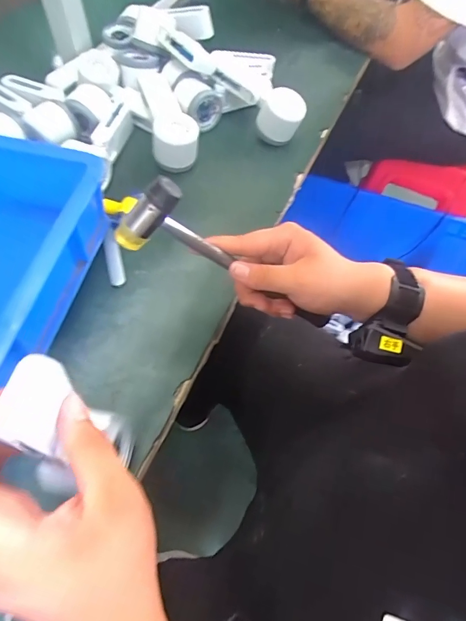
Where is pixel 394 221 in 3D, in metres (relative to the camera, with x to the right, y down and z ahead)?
(0.457, -0.252, 1.085)

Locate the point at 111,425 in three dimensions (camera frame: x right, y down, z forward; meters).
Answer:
(-0.100, 0.094, 0.313)

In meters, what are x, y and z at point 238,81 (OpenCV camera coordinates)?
(0.008, -0.320, 0.535)

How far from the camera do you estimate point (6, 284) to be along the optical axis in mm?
433

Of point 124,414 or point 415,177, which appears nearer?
point 124,414

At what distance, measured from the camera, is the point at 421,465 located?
0.817ft

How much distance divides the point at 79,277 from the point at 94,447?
0.25m

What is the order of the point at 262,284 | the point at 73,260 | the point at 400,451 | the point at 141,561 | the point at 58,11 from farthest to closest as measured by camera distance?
the point at 58,11 → the point at 73,260 → the point at 262,284 → the point at 400,451 → the point at 141,561

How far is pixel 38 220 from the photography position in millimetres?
425

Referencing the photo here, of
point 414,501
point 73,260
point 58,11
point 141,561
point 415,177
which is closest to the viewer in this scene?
point 141,561

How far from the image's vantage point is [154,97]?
531mm

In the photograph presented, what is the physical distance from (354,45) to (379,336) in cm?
66.0

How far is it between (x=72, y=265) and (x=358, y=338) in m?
0.31

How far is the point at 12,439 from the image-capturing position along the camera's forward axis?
0.19m

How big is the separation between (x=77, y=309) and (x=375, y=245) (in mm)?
949

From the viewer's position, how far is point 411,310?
1.199 ft

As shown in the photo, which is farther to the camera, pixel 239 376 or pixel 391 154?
pixel 391 154

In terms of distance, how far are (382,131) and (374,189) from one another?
0.508 ft

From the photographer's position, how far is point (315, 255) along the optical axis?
339 mm

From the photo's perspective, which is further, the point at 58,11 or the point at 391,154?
the point at 391,154

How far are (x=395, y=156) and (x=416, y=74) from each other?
1.035 feet

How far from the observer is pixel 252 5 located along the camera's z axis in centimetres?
85.3

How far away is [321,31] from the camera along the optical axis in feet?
2.41
